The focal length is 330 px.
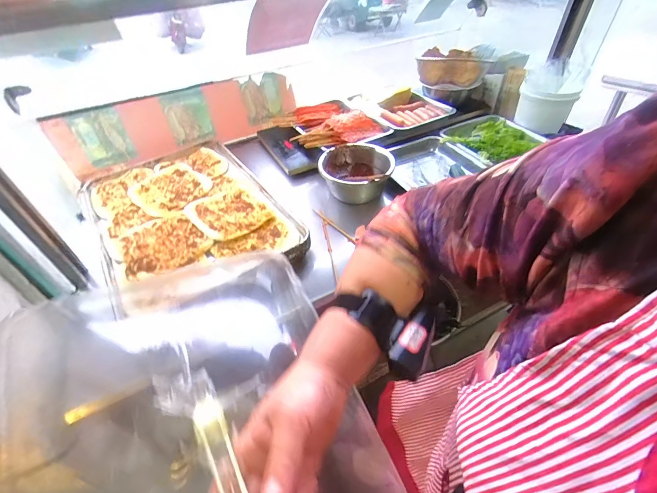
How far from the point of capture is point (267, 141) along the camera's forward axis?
1110 mm

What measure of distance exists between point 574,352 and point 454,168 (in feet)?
2.624

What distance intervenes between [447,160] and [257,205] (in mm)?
596

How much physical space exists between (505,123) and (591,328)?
114.3 centimetres

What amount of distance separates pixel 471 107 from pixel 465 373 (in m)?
1.094

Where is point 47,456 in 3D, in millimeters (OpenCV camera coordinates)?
(-465, 347, 539)

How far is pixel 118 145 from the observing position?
1015 mm

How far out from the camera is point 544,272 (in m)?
0.214

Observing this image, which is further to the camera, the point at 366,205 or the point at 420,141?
the point at 420,141

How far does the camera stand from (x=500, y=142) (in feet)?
3.463

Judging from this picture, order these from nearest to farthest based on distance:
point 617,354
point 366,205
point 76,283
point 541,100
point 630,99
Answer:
point 617,354
point 76,283
point 366,205
point 541,100
point 630,99

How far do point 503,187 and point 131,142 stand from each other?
44.06 inches

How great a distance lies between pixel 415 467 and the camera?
62.5 cm

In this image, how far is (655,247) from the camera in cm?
16.1

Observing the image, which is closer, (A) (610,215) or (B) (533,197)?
(A) (610,215)

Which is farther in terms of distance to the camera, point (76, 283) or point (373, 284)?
point (76, 283)

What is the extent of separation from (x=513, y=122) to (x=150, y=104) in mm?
1168

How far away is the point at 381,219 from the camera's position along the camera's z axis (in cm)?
35.8

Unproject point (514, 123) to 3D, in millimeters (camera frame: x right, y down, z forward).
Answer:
(628, -415, 1099)

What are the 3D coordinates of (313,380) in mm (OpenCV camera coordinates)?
(-13, 112, 273)

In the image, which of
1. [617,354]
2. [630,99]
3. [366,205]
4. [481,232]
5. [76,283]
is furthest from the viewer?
[630,99]

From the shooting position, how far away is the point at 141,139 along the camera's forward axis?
103.5 centimetres

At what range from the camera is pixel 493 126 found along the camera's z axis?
1121 millimetres
